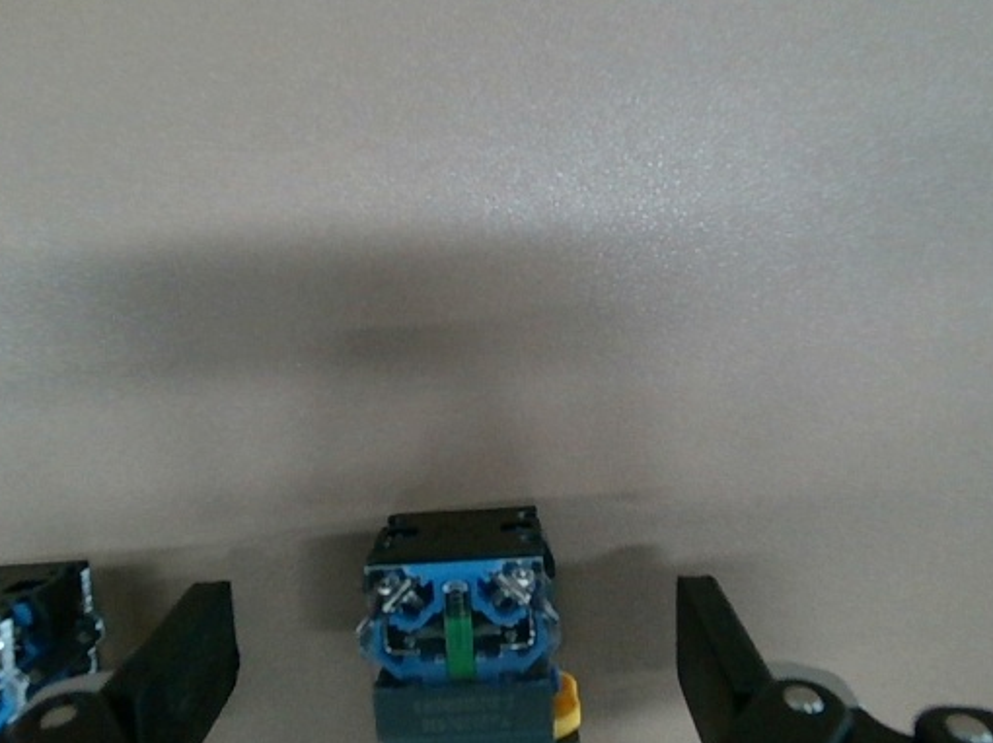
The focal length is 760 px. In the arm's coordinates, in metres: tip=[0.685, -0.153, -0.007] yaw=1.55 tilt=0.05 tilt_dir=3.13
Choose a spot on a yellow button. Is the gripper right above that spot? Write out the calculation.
Yellow button: at (567, 707)
Going straight down, the gripper lands at: (455, 592)
Error right in the picture ~ 0.022 m
Error up in the picture ~ -0.016 m
Picture right, in the arm's axes = (cos(yaw), sin(yaw)) = (cos(1.55), sin(1.55)) = (0.021, 1.000)
Picture up, in the arm's axes = (-sin(yaw), cos(yaw)) = (-1.000, 0.021)
Move = error right * picture right + error up * picture up = 0.022 * (0.021, 1.000) + (-0.016) * (-1.000, 0.021) = (0.016, 0.022) m
New position = tip + move = (0.685, -0.153) + (0.016, 0.022) = (0.701, -0.131) m
Length of the move = sqrt(0.016**2 + 0.022**2) = 0.027 m
Lined up (within 0.02 m)? 0.027 >= 0.02, so no
